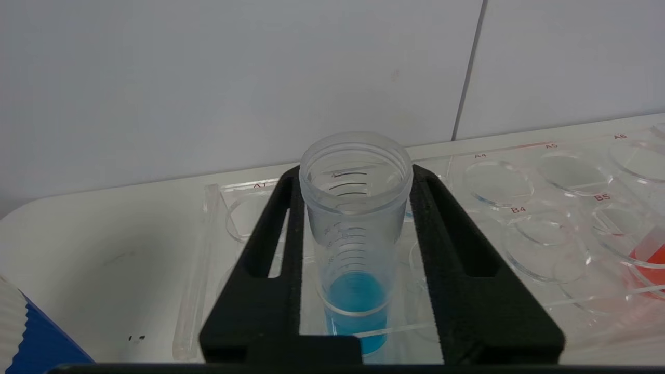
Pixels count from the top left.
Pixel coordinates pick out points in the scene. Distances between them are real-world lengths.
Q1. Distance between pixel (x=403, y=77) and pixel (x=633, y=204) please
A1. 19.2 cm

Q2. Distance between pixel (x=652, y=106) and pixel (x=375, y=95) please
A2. 26.5 cm

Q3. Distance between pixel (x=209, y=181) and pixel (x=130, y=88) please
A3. 9.0 cm

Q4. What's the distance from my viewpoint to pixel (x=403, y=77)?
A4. 23.9 cm

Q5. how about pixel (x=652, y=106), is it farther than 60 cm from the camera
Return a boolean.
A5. false

